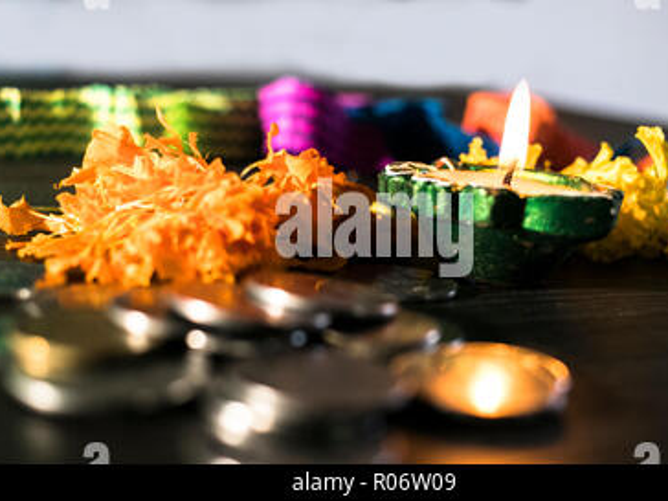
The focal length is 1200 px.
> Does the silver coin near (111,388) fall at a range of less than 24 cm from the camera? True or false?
true
